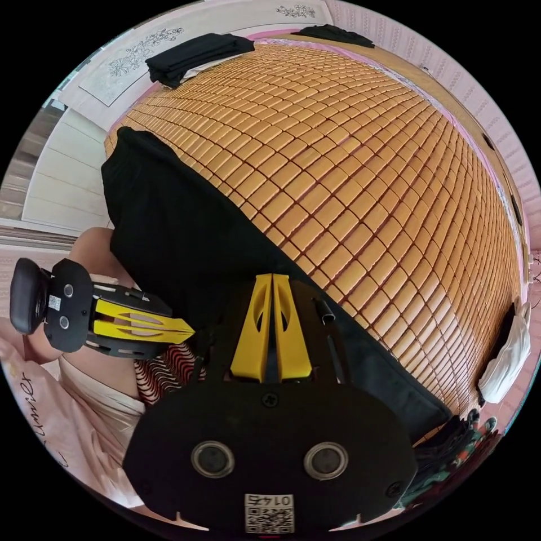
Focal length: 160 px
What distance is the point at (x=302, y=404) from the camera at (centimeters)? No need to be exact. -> 4 cm.
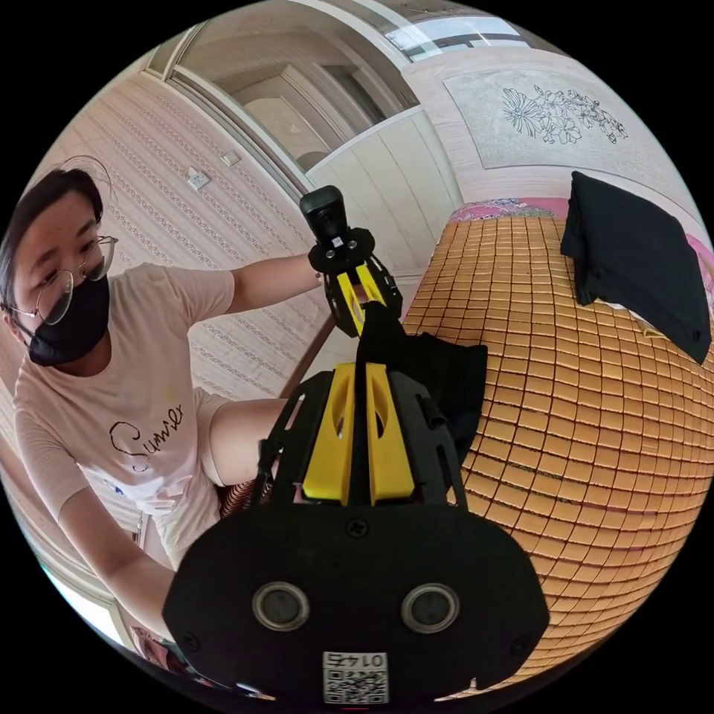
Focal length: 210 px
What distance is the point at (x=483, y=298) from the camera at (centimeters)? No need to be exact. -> 34 cm.
